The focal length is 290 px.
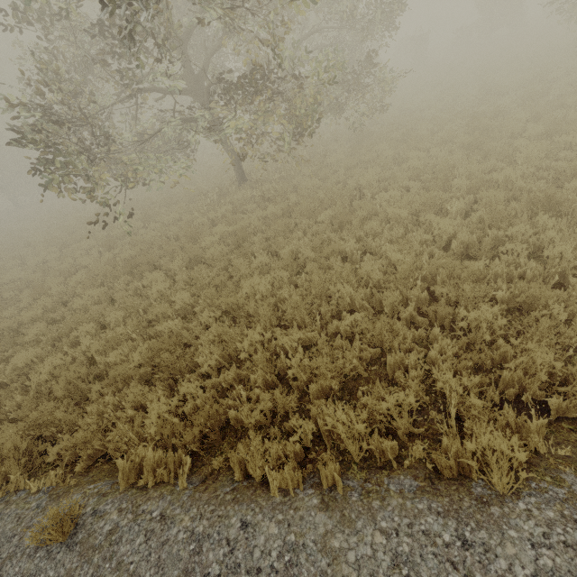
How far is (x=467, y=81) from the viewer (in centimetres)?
1700

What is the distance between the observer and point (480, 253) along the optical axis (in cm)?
549

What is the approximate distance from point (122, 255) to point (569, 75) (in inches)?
750

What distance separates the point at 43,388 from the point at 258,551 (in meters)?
5.43

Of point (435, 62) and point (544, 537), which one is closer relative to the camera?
point (544, 537)

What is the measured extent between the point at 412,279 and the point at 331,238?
2.73 metres

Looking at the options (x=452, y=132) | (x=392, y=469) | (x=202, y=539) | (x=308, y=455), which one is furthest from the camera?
(x=452, y=132)

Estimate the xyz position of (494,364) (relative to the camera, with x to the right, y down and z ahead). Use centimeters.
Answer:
(281, 104, 394)

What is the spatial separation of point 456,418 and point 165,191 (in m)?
18.3

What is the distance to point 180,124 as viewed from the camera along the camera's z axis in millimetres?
10000

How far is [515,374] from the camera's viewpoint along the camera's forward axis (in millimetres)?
3482

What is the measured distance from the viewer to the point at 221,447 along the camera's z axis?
4160 millimetres

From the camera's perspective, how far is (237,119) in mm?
8195

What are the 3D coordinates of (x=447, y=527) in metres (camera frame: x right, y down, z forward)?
(1.36, 2.05, 2.47)

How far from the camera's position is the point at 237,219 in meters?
10.0

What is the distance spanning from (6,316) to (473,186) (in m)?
14.4

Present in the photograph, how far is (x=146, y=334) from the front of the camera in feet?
22.7

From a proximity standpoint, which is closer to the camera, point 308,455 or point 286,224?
point 308,455

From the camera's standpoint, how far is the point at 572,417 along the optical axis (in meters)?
3.25

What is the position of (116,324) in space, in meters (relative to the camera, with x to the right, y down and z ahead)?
(-4.30, 0.89, 7.23)

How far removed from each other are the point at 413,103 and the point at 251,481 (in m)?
18.4

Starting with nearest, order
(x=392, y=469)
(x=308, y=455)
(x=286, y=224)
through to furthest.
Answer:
(x=392, y=469) → (x=308, y=455) → (x=286, y=224)

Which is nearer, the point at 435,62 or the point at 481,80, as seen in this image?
the point at 481,80
